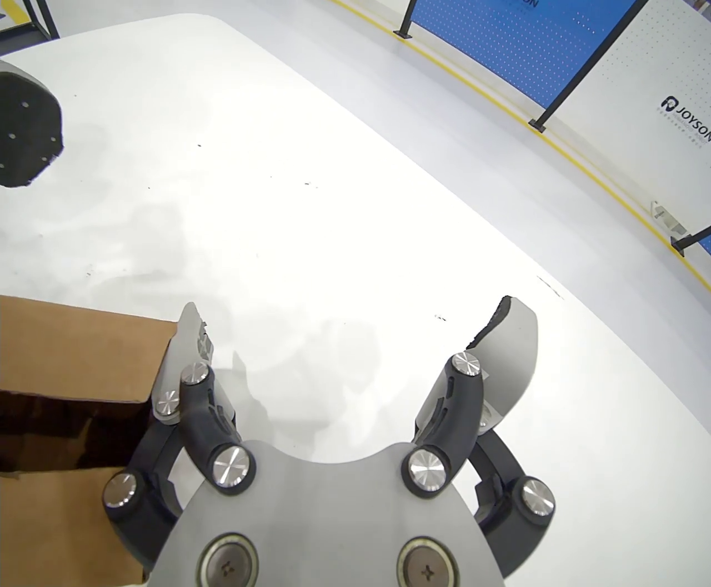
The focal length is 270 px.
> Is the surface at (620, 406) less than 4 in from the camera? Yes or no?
no
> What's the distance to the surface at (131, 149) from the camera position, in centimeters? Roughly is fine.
24 cm
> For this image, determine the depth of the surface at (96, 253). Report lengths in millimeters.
193 mm
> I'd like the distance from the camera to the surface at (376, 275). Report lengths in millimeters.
235 mm
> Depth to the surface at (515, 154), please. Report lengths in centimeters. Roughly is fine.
169 cm
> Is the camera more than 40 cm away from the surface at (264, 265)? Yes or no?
no
